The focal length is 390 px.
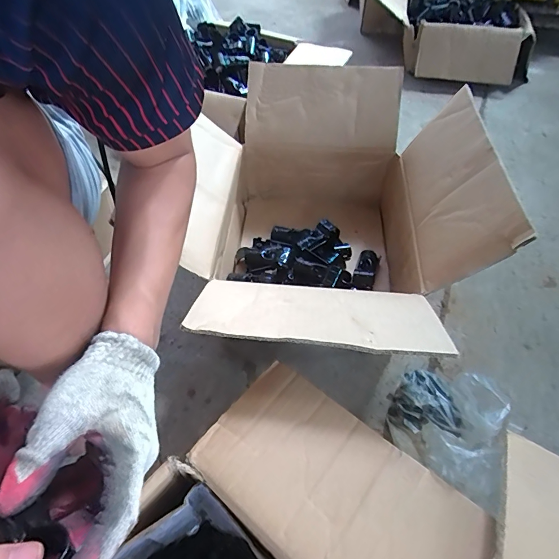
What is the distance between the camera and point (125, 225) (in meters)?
0.363

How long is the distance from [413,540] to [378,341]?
0.544ft

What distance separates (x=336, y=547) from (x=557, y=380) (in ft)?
1.404

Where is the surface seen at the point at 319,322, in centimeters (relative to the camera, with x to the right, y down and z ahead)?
(4.1, 4.4, 39.3)

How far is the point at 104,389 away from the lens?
279 millimetres

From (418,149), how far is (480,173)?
200mm

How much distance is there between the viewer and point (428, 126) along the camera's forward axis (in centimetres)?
65.9

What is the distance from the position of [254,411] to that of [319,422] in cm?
6.7

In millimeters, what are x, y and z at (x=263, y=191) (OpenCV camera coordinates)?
(-32, -177, 777)

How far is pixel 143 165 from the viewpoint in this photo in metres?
0.372

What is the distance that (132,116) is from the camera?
0.916ft

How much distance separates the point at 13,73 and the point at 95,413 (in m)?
0.209

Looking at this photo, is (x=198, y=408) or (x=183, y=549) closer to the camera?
(x=183, y=549)

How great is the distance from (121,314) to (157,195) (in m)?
0.116

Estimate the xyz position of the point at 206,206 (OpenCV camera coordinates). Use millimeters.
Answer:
(-106, -106, 561)

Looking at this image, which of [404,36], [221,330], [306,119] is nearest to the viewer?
[221,330]

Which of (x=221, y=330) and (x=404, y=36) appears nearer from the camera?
(x=221, y=330)

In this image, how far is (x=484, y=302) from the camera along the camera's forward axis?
650 mm

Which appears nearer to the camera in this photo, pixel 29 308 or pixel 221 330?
pixel 29 308

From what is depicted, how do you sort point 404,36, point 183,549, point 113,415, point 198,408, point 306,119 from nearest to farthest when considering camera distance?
point 113,415 → point 183,549 → point 198,408 → point 306,119 → point 404,36

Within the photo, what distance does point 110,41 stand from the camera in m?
0.202

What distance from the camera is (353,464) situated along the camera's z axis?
35.9cm

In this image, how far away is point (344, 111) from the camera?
67.8 cm
